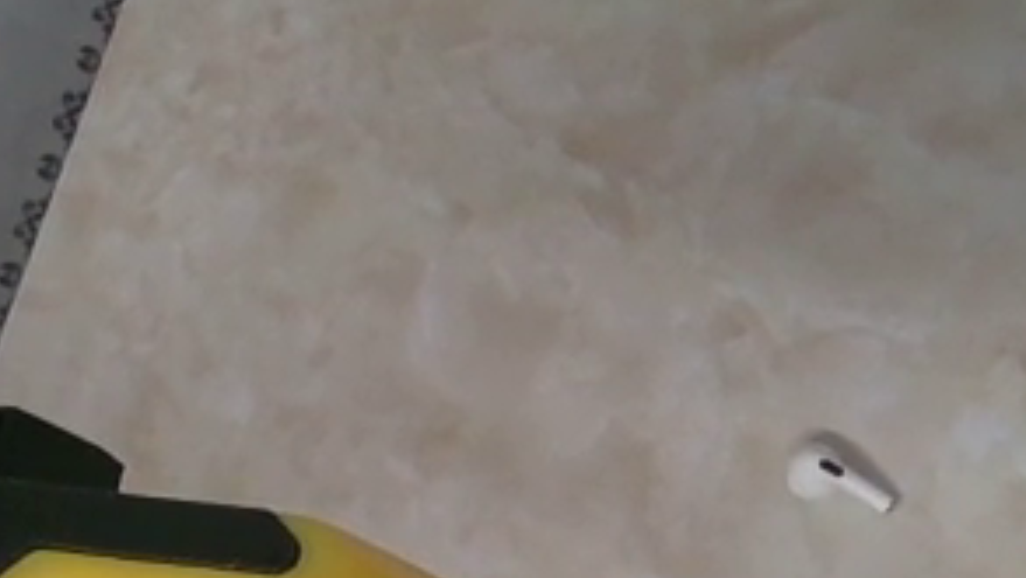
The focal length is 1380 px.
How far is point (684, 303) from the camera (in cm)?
44.8
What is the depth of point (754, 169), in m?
0.443
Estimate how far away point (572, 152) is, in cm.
48.5
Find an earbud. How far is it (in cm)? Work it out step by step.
Pixel: (828, 467)
Edges: (789, 462), (889, 480)
Size in pixels = √((889 − 789)² + (480 − 462)²) = 102 px
Real size ≈ 2.9 cm
Distance from the camera = focal length × real size / size in pixels = 1380 × 2.9 / 102 = 39.2 cm
